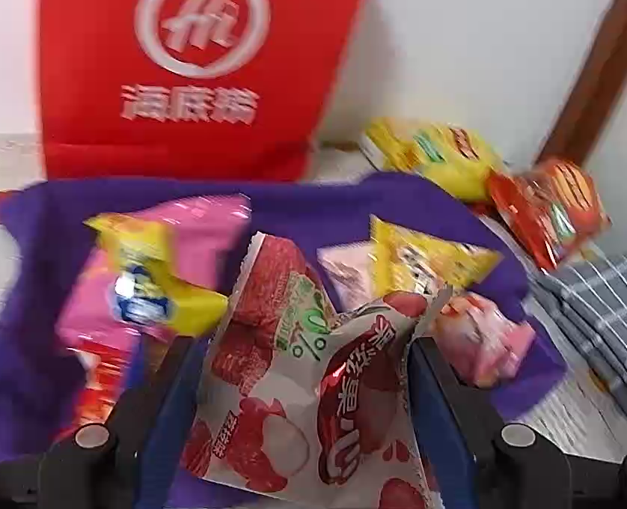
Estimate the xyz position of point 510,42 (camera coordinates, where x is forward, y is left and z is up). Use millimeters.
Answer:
(509, -257, 270)

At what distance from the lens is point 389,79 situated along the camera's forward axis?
49.3 cm

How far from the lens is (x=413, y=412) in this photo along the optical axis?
0.10 meters

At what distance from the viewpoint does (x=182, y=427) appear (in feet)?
0.30

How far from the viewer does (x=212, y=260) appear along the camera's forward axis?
0.26 m

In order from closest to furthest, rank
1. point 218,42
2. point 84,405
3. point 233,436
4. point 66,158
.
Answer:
1. point 233,436
2. point 84,405
3. point 218,42
4. point 66,158

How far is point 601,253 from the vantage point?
0.50 meters

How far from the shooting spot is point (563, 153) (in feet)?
2.13

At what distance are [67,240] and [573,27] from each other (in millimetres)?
667

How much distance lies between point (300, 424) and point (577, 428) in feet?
0.94

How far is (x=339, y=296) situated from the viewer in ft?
1.04

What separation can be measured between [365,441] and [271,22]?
0.27 m

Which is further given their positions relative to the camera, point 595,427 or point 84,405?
point 595,427

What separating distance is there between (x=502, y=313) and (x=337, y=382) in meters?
0.25

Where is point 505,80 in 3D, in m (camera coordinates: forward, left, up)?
(0.554, -0.263, 0.233)

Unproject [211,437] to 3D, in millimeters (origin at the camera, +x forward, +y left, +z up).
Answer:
(99, 24, -43)

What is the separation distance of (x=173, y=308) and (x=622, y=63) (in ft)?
2.26

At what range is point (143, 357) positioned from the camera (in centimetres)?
19.8

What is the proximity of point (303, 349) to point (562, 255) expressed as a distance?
0.41 m

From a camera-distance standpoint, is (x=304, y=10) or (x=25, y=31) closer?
(x=304, y=10)

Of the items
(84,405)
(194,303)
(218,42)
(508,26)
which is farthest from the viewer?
(508,26)

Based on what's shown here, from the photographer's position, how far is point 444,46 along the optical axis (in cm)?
48.4

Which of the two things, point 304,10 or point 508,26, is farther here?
point 508,26
